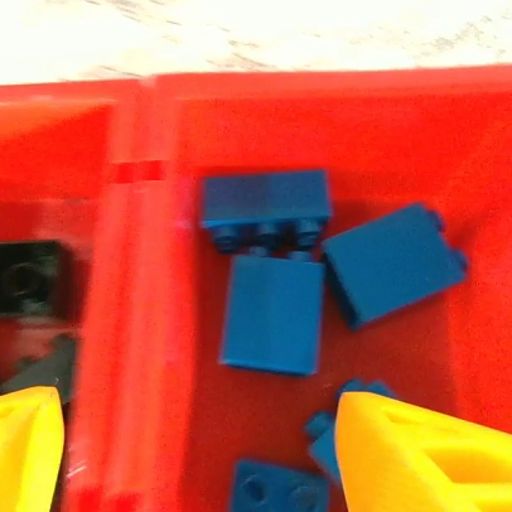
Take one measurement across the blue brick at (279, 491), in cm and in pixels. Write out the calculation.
Physical size ~ 3.2 cm
Edges: (232, 491), (329, 491)
Size in pixels = 329 - 232 = 97 px
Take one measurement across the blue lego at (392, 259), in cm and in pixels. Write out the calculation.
Physical size ~ 3.2 cm
Edges: (374, 219), (412, 303)
Size in pixels = sqrt((412 - 374)**2 + (303 - 219)**2) = 92 px
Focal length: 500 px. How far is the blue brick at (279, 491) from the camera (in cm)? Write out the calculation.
Depth = focal length * physical size / size in pixels = 500 * 3.2 / 97 = 16.5 cm
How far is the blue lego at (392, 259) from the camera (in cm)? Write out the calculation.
Depth = focal length * physical size / size in pixels = 500 * 3.2 / 92 = 17.4 cm
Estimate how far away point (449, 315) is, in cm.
19.0
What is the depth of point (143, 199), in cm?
14.4
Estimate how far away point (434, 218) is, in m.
0.178
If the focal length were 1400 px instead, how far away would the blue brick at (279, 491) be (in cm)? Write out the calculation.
Depth = focal length * physical size / size in pixels = 1400 * 3.2 / 97 = 46.2 cm
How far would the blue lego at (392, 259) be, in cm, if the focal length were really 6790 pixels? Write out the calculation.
Depth = focal length * physical size / size in pixels = 6790 * 3.2 / 92 = 236.2 cm
